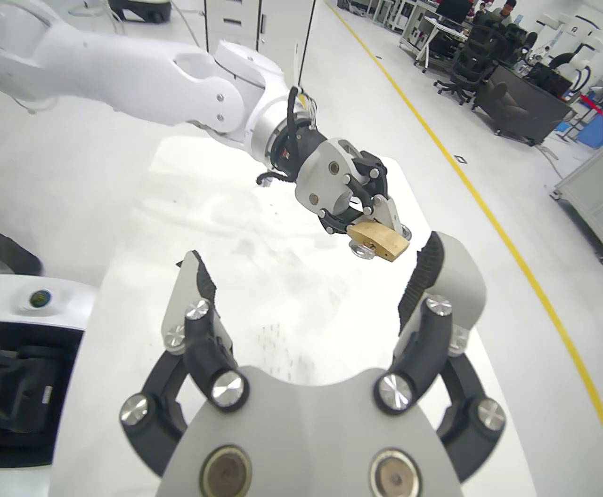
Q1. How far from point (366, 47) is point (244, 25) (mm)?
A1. 3385 mm

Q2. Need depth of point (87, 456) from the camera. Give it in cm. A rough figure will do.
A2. 20 cm

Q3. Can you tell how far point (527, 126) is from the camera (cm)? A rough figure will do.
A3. 269 cm

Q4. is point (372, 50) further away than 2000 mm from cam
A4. yes

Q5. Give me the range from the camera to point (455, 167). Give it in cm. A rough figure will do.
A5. 211 cm

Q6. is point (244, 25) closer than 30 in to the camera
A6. no

